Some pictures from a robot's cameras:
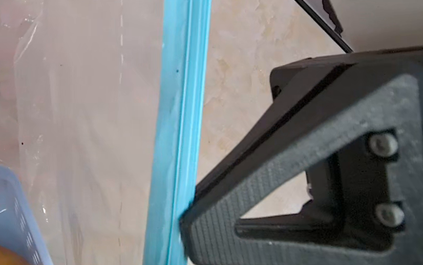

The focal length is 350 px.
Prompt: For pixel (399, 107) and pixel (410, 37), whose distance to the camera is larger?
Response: pixel (410, 37)

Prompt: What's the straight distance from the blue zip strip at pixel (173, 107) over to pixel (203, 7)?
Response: roughly 2.9 centimetres

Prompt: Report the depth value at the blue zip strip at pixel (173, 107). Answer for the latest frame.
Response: roughly 10.9 centimetres

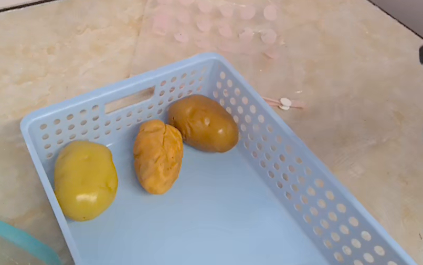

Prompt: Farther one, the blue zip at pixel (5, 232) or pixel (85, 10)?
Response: pixel (85, 10)

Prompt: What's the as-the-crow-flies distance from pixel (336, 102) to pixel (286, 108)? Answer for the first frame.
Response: roughly 1.8 centimetres

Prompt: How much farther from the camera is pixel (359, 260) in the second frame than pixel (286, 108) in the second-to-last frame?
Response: 24.5 centimetres

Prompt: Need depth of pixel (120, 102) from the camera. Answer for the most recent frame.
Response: roughly 42.2 centimetres

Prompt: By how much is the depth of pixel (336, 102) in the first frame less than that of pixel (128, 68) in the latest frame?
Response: 39.7 centimetres

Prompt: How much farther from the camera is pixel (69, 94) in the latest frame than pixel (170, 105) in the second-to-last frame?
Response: 34.9 centimetres

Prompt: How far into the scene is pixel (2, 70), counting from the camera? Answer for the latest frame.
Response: roughly 45.2 centimetres

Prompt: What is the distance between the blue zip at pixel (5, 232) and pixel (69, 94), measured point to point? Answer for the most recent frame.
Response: roughly 20.1 centimetres

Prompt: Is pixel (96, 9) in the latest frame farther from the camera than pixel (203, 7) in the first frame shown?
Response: yes

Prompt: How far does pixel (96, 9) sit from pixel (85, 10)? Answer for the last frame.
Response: roughly 2.0 centimetres

